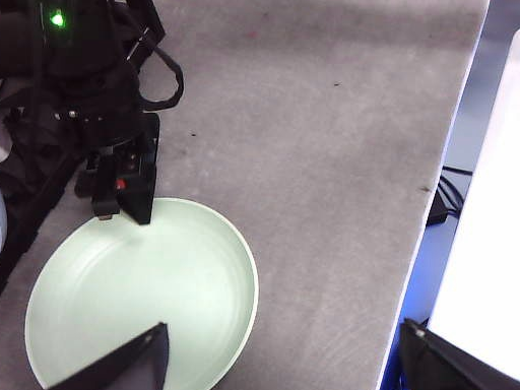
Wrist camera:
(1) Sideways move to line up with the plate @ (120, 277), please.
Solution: left 0.151m
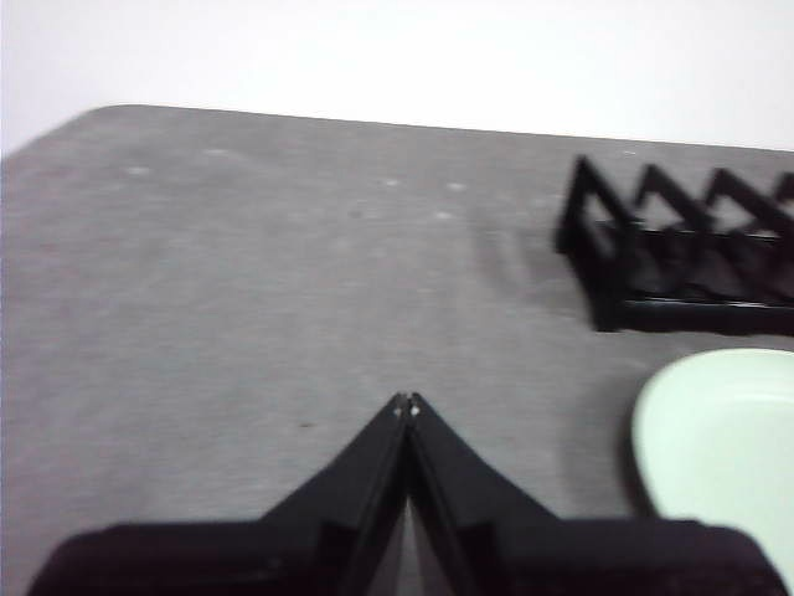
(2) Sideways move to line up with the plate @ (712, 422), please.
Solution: right 0.160m
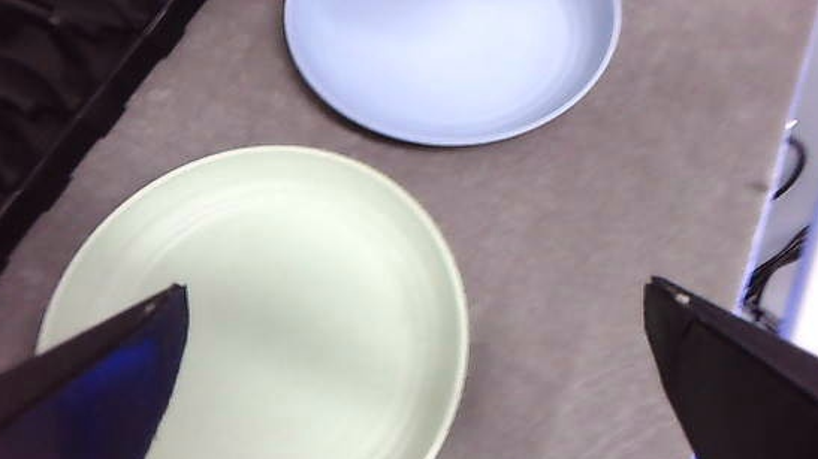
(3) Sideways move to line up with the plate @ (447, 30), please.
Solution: right 0.019m
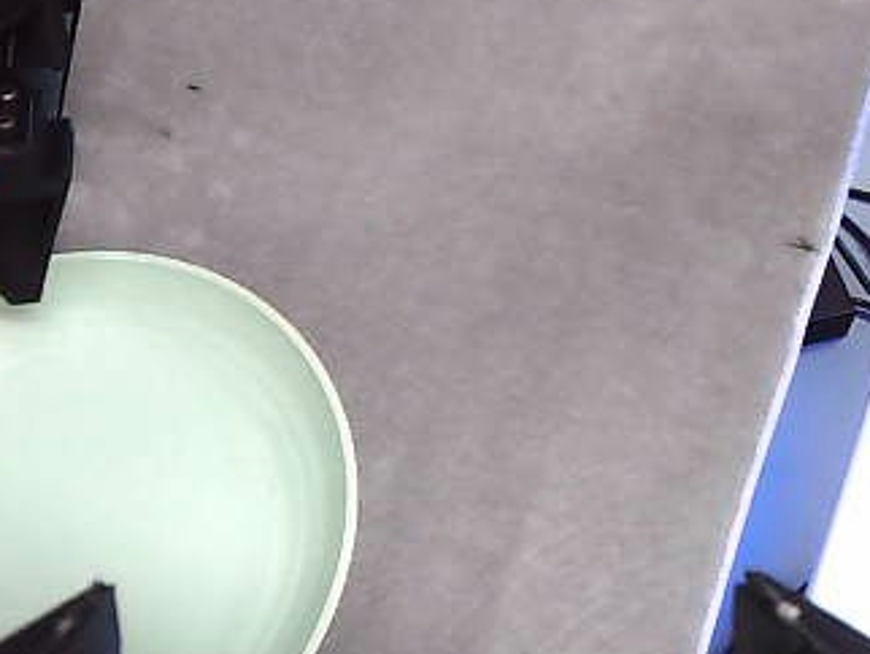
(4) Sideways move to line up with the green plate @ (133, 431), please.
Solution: left 0.102m
